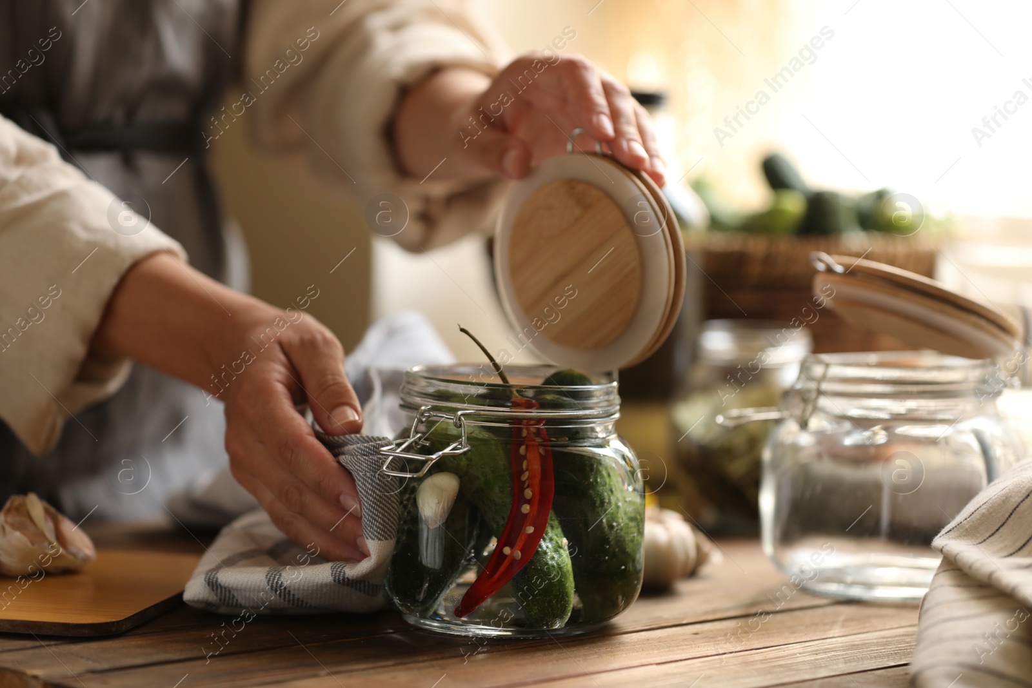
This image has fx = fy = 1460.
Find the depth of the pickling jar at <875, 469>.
~74.8 centimeters
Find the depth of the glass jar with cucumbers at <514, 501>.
~63.5 centimeters
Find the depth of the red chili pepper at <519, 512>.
~63.3 centimeters
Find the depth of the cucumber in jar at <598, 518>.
~64.5 centimeters
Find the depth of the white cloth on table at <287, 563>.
~71.7 centimeters
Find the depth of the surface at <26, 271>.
~74.0 centimeters
